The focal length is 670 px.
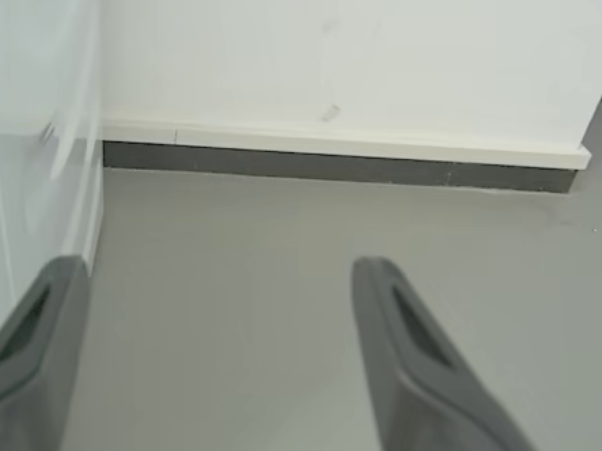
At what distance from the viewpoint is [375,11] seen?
33.77 inches

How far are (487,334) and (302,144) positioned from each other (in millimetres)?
348

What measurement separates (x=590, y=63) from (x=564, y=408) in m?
0.469

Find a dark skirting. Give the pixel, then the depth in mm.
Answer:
[343,163], 976 mm

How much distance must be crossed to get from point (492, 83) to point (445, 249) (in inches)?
9.14

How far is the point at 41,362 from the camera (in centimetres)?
8.3

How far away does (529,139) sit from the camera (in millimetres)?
993

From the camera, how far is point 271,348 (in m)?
0.713

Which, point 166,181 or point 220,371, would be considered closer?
point 220,371

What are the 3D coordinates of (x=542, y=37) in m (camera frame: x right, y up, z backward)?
(0.303, 0.240, -0.904)

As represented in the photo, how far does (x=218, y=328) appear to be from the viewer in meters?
0.725

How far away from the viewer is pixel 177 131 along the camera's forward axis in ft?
3.009

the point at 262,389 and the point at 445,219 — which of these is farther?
the point at 445,219

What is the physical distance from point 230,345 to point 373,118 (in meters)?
0.402

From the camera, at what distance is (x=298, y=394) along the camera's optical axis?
2.187 ft

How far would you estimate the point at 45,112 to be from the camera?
0.433 meters

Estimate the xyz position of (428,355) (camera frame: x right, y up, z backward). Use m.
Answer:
(0.017, -0.017, -0.092)

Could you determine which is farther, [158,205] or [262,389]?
[158,205]
